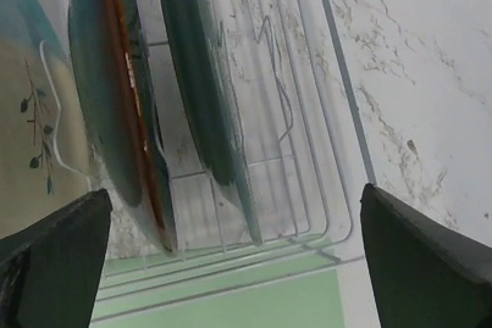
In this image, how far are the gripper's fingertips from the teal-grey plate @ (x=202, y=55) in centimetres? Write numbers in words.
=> Seven centimetres.
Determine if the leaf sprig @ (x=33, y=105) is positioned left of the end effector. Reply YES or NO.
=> YES.
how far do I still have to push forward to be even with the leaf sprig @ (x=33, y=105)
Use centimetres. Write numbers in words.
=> Fourteen centimetres.
